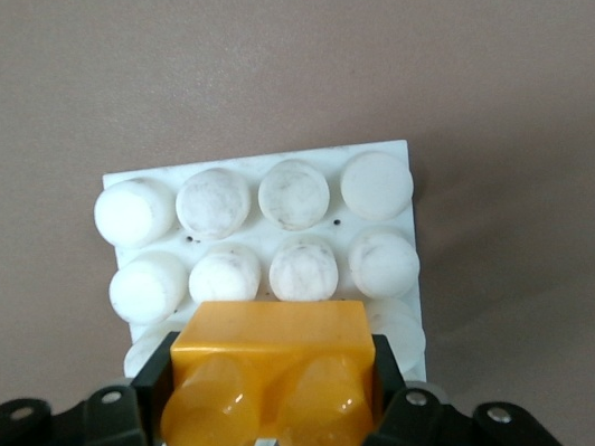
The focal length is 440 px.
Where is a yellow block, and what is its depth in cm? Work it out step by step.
Position in the image: (267, 369)
Edge pixels: (175, 376), (370, 376)
Span in the image = 370 - 175 = 195 px
Physical span: about 6.0 cm
Distance = focal length * physical span / span in the image = 440 * 6.0 / 195 = 13.5 cm
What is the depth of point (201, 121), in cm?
18.5
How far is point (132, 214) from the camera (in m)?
0.171
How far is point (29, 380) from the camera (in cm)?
20.0
